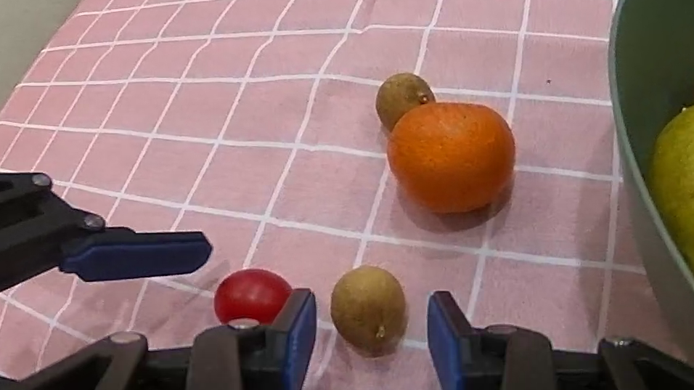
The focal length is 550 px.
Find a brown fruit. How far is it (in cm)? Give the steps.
Location: (367, 309)
Edge pixels: (336, 328), (405, 294)
Size in pixels = √((405 − 336)² + (328 − 294)²) = 77 px
Real size ≈ 2.6 cm
Distance = focal length × real size ÷ size in pixels = 550 × 2.6 ÷ 77 = 18.6 cm
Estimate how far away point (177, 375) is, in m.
0.09
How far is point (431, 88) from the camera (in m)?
0.25
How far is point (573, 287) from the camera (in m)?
0.18
